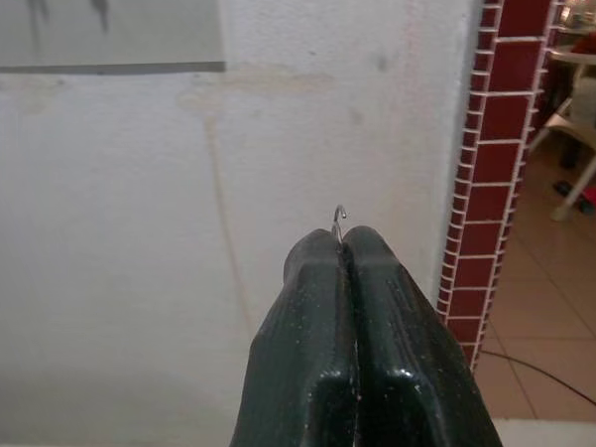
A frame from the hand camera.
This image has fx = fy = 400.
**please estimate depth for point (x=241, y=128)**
approximately 49.3 centimeters

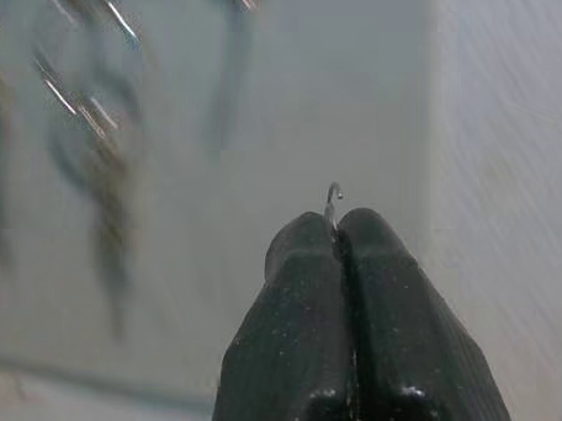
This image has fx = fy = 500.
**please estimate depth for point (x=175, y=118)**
approximately 16.8 centimeters

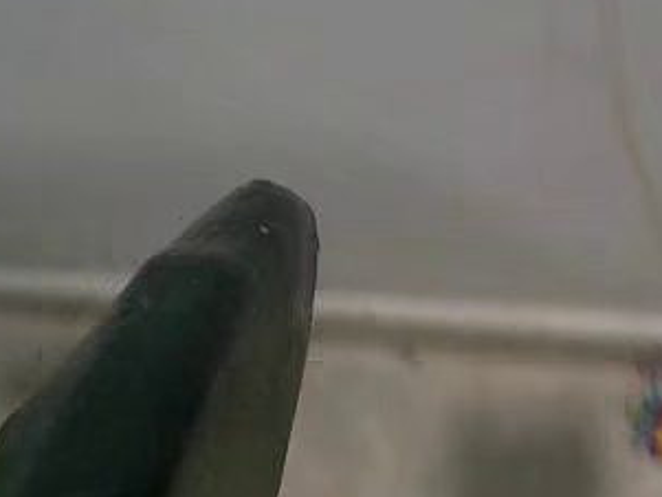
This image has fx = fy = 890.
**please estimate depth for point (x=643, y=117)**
approximately 39.6 centimeters

